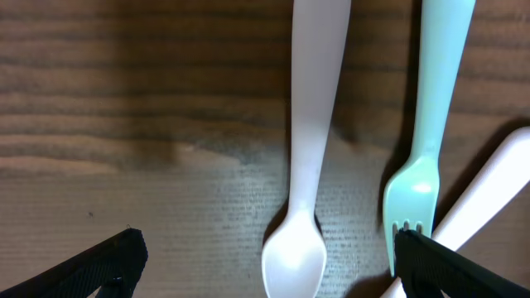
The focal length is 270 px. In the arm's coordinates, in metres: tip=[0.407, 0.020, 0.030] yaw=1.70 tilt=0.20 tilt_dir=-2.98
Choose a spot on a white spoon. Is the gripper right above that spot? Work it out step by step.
White spoon: at (501, 179)
Going straight down, the gripper lands at: (265, 197)
Offset right in the picture: about 0.109 m
Offset up in the picture: about 0.013 m
Picture right, in the arm's axes = (cos(yaw), sin(yaw)) = (cos(1.70), sin(1.70)) = (-0.129, 0.992)
Picture up, in the arm's axes = (-sin(yaw), cos(yaw)) = (-0.992, -0.129)
Move = offset right * picture right + offset up * picture up = 0.109 * (-0.129, 0.992) + 0.013 * (-0.992, -0.129) = (-0.027, 0.106) m
Goal = tip + move = (0.407, 0.020) + (-0.027, 0.106) = (0.380, 0.126) m
Distance to move = sqrt((-0.027)^2 + 0.106^2) = 0.109 m
Lined up (within 0.02 m)? 0.109 >= 0.02, so no
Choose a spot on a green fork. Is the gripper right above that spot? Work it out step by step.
Green fork: at (412, 186)
Going straight down, the gripper lands at: (265, 197)
Offset right in the picture: about 0.069 m
Offset up in the picture: about 0.009 m
Picture right, in the arm's axes = (cos(yaw), sin(yaw)) = (cos(1.70), sin(1.70)) = (-0.129, 0.992)
Picture up, in the arm's axes = (-sin(yaw), cos(yaw)) = (-0.992, -0.129)
Move = offset right * picture right + offset up * picture up = 0.069 * (-0.129, 0.992) + 0.009 * (-0.992, -0.129) = (-0.018, 0.067) m
Goal = tip + move = (0.407, 0.020) + (-0.018, 0.067) = (0.389, 0.087) m
Distance to move = sqrt((-0.018)^2 + 0.067^2) = 0.069 m
Lined up (within 0.02 m)? 0.069 >= 0.02, so no
